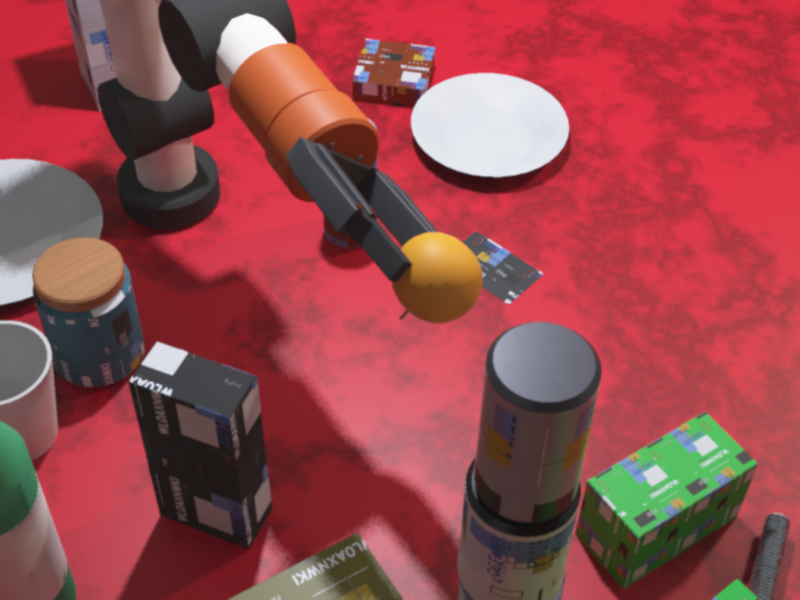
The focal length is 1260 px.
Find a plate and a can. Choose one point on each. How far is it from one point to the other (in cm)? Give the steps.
Plate: at (489, 124), depth: about 136.7 cm
Can: at (535, 420), depth: about 70.2 cm
Gap in the image plane: about 25.8 cm
Depth gap = 136.7 - 70.2 = 66.5 cm
Total distance = sqrt(gap in the image plane^2 + depth gap^2) = sqrt(25.8^2 + 66.5^2) = 71.3 cm
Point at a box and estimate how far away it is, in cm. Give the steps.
Position in the image: (393, 73)
Opposite edges: (356, 69), (430, 78)
Apparent size = sqrt((430 - 356)^2 + (78 - 69)^2) = 75 px
True size: about 8.1 cm
Distance from the camera = focal length * true size / apparent size = 1260 * 8.1 / 75 = 136.1 cm
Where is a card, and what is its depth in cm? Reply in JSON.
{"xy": [501, 269], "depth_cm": 122.9}
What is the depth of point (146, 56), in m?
1.13
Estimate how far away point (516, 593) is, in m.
0.84
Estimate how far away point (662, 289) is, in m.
1.22
